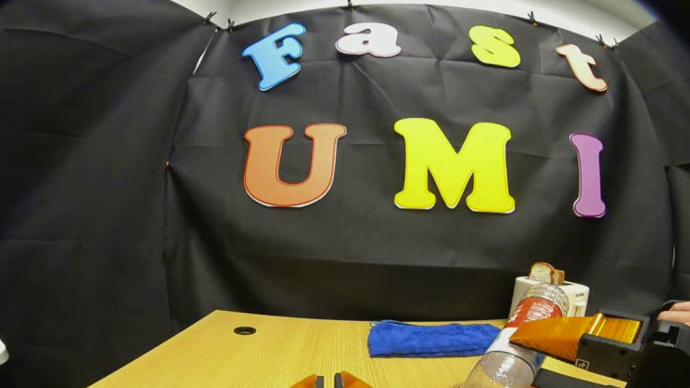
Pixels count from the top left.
point column 272, row 54 depth estimate ... 100.5 cm
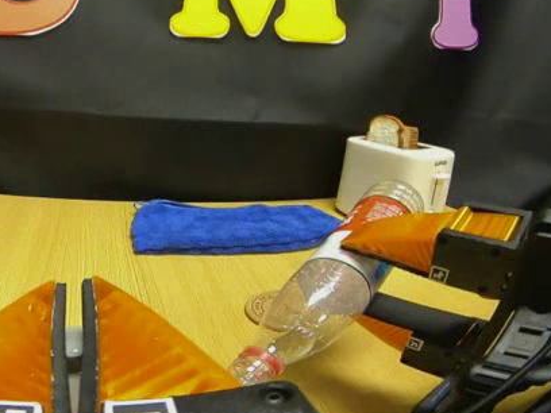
point column 20, row 305 depth estimate ... 11.9 cm
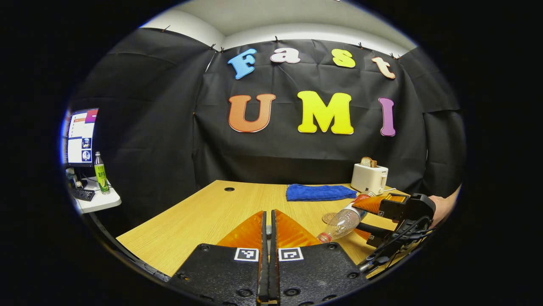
point column 345, row 140 depth estimate ... 69.3 cm
